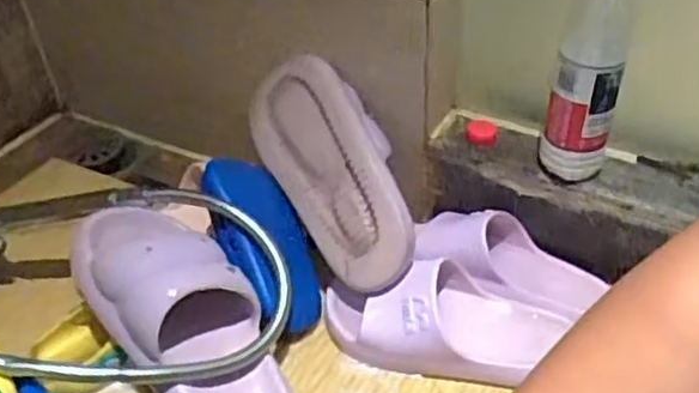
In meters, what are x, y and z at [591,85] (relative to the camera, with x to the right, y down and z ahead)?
(0.213, -0.097, 0.651)

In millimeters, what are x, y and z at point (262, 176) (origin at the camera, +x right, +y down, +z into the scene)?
(-80, -17, 754)

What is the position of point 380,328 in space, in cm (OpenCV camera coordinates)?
(2.9, 11.8, 67.1)

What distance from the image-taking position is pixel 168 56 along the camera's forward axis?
964 millimetres

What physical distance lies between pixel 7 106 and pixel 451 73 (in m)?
0.537

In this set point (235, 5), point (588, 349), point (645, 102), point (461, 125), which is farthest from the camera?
point (235, 5)

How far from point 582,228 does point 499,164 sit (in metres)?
0.105

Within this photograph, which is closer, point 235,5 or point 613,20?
point 613,20

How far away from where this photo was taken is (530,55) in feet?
2.648

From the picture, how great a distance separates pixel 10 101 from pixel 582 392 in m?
0.849

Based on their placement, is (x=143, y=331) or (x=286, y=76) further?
(x=286, y=76)

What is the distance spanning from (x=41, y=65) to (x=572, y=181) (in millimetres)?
664

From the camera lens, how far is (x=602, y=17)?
25.16 inches

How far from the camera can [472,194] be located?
0.780 metres

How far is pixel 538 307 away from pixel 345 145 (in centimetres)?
23.5

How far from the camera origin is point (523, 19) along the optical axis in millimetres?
756

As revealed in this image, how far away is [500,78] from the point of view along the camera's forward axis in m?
0.812

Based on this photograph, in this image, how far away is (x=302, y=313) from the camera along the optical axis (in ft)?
2.305

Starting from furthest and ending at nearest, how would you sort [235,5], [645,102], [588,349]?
[235,5] → [645,102] → [588,349]

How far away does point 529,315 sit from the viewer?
68.1 centimetres

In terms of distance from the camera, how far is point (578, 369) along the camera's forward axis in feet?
1.029

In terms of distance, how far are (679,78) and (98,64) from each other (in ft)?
2.245

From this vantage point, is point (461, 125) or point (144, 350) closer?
point (144, 350)
